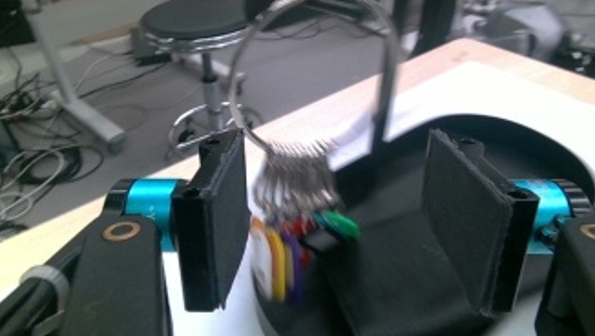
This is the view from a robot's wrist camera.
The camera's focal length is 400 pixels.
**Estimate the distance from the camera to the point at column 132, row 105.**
5.6 feet

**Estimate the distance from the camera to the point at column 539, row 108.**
1.5 feet

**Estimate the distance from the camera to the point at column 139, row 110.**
5.4 feet

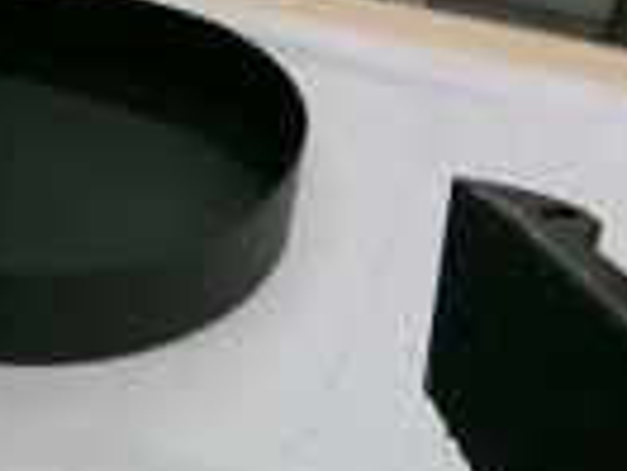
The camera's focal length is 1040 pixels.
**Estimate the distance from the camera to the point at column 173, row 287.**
0.8 feet

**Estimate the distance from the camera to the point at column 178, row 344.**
0.9 feet

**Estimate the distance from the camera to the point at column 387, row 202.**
1.1 feet

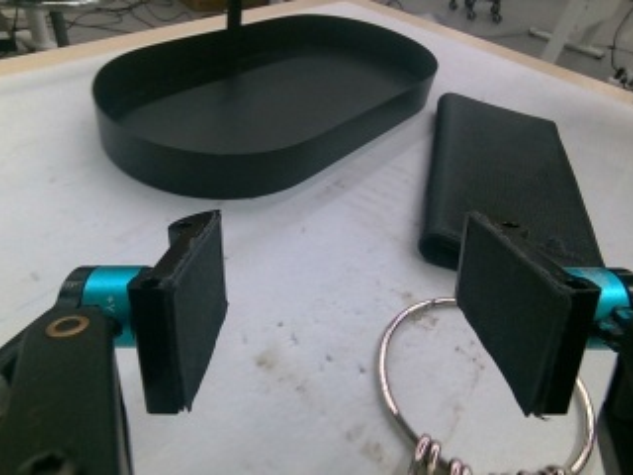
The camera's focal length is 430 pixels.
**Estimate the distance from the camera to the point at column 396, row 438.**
0.5 feet

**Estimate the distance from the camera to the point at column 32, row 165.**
0.8 feet

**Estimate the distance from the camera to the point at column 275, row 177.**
0.8 feet

